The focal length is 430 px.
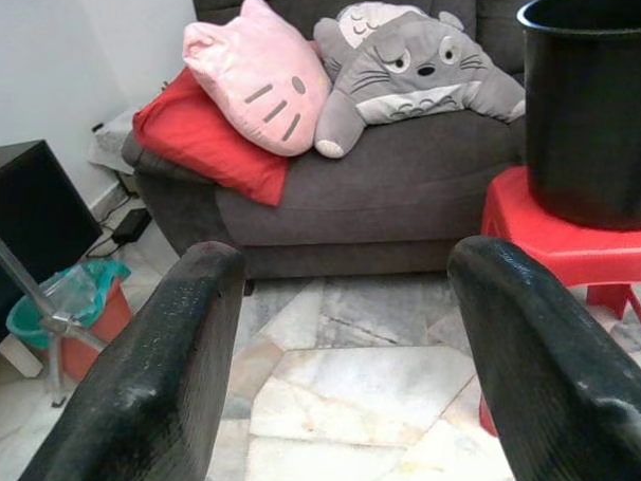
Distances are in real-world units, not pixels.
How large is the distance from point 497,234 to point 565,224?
0.122 metres

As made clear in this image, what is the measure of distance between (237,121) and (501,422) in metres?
0.838

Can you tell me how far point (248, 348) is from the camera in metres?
1.111

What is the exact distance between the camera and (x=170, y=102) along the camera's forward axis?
88.7cm

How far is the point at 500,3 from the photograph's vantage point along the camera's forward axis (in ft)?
3.668

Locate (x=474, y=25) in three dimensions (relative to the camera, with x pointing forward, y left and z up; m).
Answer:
(1.159, -0.421, 0.589)

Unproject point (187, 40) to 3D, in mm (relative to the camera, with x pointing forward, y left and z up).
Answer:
(823, 258, 388)

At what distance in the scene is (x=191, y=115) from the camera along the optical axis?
34.95 inches

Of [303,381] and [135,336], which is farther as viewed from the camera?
[303,381]

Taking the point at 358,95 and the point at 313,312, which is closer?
the point at 358,95

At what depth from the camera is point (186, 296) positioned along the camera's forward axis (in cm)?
7.0

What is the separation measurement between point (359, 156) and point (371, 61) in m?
0.204

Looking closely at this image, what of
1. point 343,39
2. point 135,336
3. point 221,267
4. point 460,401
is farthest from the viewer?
point 343,39

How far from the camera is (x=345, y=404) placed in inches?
36.55

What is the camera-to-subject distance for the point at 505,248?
9.1 centimetres

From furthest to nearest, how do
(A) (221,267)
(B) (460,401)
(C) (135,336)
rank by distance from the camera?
(B) (460,401), (A) (221,267), (C) (135,336)

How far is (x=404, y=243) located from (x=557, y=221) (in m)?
0.403

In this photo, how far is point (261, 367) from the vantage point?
3.454ft

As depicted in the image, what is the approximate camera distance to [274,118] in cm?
85.5

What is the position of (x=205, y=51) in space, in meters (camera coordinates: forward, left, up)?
(0.826, 0.223, 0.368)

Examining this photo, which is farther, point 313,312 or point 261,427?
point 313,312

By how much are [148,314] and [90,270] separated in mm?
1167
